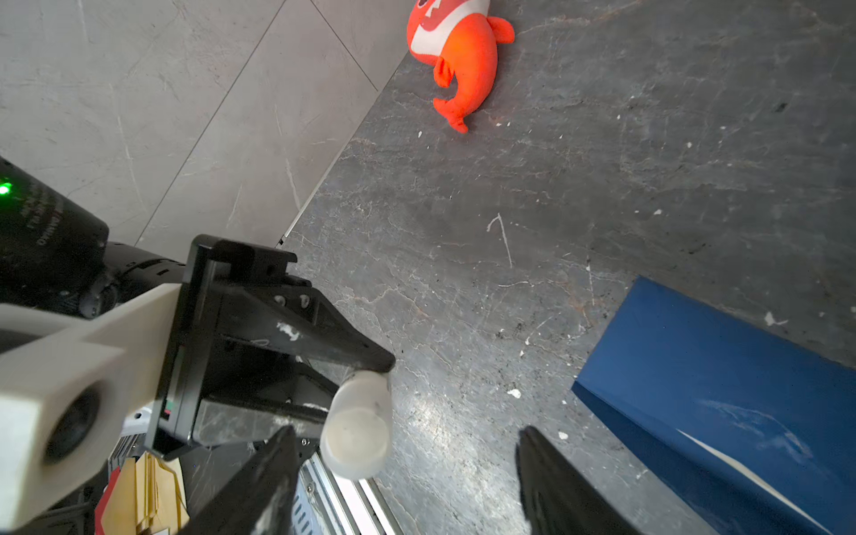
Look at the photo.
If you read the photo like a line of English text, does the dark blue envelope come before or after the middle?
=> After.
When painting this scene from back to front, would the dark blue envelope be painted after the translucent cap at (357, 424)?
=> No.
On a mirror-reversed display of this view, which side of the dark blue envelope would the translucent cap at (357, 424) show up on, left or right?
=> Right.
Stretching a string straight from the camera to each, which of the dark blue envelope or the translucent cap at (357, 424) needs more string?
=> The dark blue envelope.
